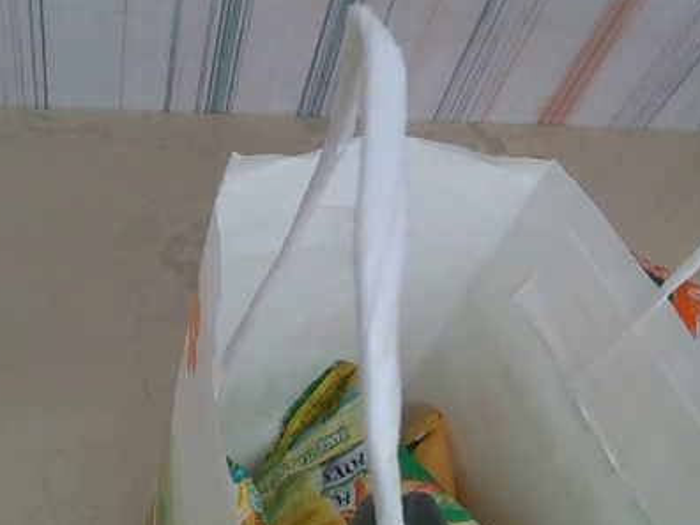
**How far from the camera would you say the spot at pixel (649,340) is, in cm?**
Roughly 20.7 cm.

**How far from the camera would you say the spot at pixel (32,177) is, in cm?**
Roughly 48.7 cm.

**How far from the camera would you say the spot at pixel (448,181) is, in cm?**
Roughly 22.9 cm.

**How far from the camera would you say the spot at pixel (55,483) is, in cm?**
Roughly 36.8 cm.

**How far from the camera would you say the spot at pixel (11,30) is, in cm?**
Roughly 47.6 cm.

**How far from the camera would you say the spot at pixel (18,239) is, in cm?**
Roughly 45.4 cm.

